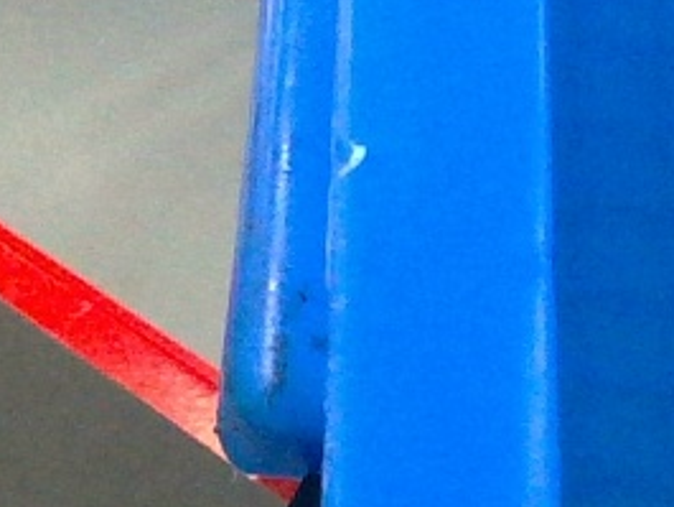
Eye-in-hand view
<question>distance from camera to the surface at <461, 271>? Round it.</question>
<answer>7 cm</answer>
<question>Now find how far the surface at <586, 87> is from the surface at <484, 131>. Round it.</question>
<answer>19 cm</answer>
<question>Range to the surface at <446, 143>? Round it.</question>
<answer>7 cm</answer>
<question>Quick sanity check: the surface at <13, 424> more than 24 cm out from the camera? Write 1 for yes and 0 for no.</question>
<answer>1</answer>
<question>In terms of depth, which comes first from the camera: the surface at <484, 131> or the surface at <136, 406>?</question>
<answer>The surface at <484, 131></answer>
<question>For the surface at <443, 110> and the surface at <586, 87>, which is farther from the camera?</question>
<answer>The surface at <586, 87></answer>
